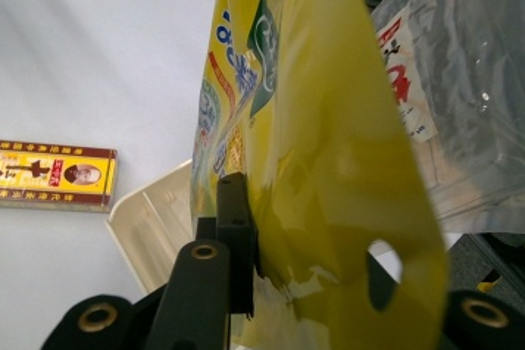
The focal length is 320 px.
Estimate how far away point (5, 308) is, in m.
0.266
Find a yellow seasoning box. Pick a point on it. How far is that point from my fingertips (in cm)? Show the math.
Where the fingertips would meet: pixel (252, 195), depth ~ 11.2 cm
Yellow seasoning box: pixel (27, 174), depth ~ 29.1 cm
Forward = object depth - fingertip depth = 29.1 - 11.2 = 17.9 cm
Right of the fingertips ~ -19.2 cm
Down from the fingertips ~ -0.8 cm
Straight-line distance = sqrt(forward**2 + right**2 + down**2) = sqrt(17.9**2 + (-19.2)**2 + (-0.8)**2) = 26.3 cm
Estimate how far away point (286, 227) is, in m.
0.073
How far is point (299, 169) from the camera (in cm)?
6.7
